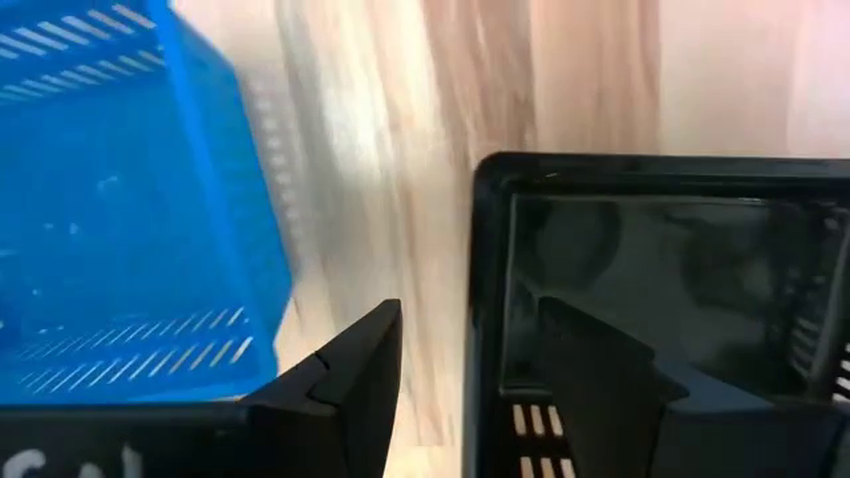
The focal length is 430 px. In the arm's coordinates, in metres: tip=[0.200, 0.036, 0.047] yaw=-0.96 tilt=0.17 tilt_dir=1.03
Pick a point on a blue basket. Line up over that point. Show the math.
Blue basket: pixel (146, 284)
Where the gripper would land: (466, 261)
Offset right in the picture ≈ -0.130 m
Offset up in the picture ≈ -0.010 m
Picture right, in the arm's axes = (cos(yaw), sin(yaw)) = (cos(-0.96), sin(-0.96)) = (0.574, -0.819)
Picture up, in the arm's axes = (-sin(yaw), cos(yaw)) = (0.819, 0.574)
Move = offset right × picture right + offset up × picture up = -0.130 × (0.574, -0.819) + (-0.010) × (0.819, 0.574) = (-0.083, 0.101) m
New position = tip + move = (0.200, 0.036) + (-0.083, 0.101) = (0.117, 0.137) m
Length of the move = √((-0.083)² + 0.101²) = 0.131 m
Lined up to begin with (within 0.02 m)? 0.131 ≥ 0.02, so no
